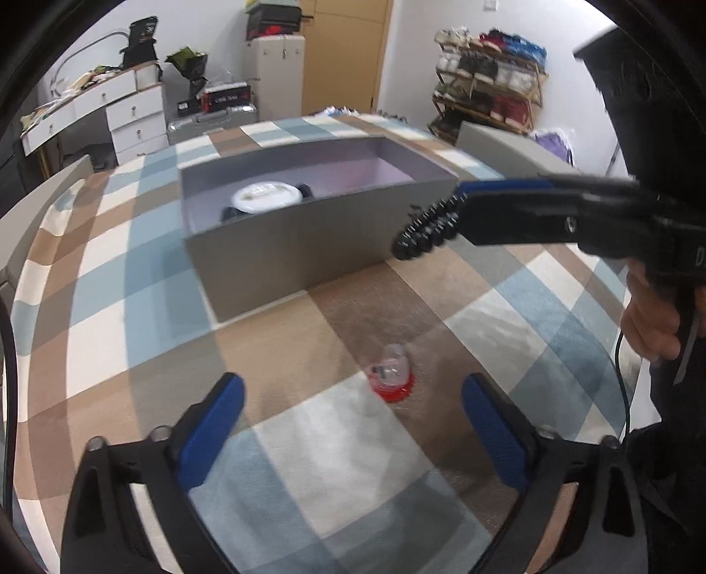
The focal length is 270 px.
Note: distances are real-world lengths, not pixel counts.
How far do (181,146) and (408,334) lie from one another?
0.488 metres

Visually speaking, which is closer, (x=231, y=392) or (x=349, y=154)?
(x=231, y=392)

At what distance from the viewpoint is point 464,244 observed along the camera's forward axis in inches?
9.00

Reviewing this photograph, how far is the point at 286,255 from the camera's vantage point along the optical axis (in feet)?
0.468

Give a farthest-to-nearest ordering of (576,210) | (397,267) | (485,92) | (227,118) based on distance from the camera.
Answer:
(485,92)
(227,118)
(397,267)
(576,210)

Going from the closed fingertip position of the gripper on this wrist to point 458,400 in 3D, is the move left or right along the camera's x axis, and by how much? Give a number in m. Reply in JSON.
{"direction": "right", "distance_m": 0.058}

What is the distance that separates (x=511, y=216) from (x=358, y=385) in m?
0.106

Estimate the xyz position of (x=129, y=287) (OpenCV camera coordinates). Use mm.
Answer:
(-173, -11, 157)

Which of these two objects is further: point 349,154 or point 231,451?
point 349,154

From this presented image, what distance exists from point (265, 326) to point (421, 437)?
4.16 inches

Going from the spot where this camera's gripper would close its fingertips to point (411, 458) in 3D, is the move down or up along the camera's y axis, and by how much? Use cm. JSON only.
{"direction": "down", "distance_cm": 4.1}

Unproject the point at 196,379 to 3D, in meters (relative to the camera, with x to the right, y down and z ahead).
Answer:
(-0.085, 0.042, 0.125)

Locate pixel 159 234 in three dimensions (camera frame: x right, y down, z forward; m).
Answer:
(-0.179, -0.062, 0.198)

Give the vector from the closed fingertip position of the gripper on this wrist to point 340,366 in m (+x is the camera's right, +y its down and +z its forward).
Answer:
(-0.007, 0.000, 0.012)

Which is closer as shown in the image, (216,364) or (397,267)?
(216,364)

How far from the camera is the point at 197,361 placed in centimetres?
13.2

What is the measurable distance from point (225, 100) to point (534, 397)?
4.970ft

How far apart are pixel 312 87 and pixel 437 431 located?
232.7 centimetres

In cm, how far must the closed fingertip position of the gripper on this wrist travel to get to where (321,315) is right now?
4.6

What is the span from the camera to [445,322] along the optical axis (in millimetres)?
169

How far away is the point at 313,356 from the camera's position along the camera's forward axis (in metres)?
0.144

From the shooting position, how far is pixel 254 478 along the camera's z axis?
0.326ft

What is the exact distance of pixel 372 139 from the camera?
21.9cm

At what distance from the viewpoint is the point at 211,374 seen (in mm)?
129

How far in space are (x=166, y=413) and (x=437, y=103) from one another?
202.3cm

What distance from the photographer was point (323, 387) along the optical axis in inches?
5.26

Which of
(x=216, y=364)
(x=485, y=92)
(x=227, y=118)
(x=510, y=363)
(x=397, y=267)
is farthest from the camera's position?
(x=485, y=92)
